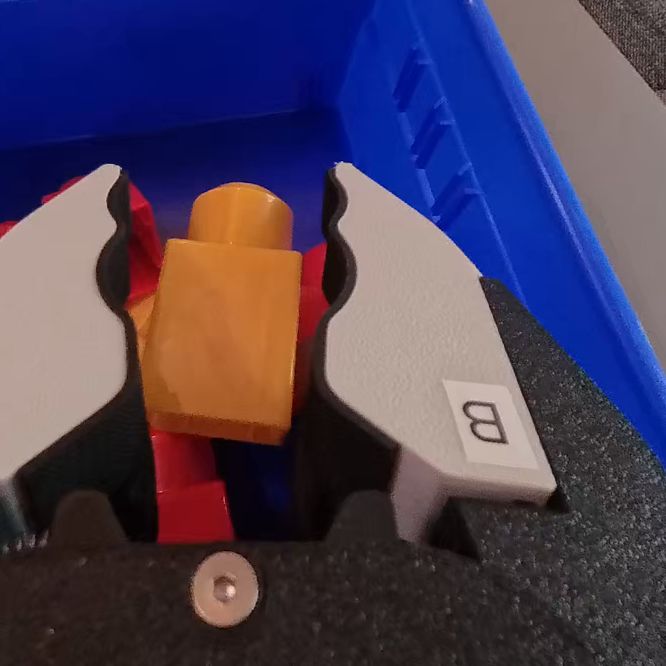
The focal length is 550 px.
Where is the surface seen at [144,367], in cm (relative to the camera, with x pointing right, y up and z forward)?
(-4.5, -0.7, 12.8)

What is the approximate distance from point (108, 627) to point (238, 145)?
213 millimetres

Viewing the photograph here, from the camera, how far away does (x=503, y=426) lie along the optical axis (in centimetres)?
7.8

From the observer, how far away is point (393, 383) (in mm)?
80

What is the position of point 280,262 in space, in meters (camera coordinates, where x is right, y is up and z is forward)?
(-0.014, 0.019, 0.138)

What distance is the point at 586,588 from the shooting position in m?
0.066

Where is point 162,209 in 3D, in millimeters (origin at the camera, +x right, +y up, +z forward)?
(-73, 53, 220)

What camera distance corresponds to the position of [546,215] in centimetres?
13.5

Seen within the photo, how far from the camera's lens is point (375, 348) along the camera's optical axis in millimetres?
84

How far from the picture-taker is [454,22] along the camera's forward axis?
149mm

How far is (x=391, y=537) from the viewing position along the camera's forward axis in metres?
0.066

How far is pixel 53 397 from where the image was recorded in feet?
0.229

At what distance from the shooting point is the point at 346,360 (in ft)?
0.268
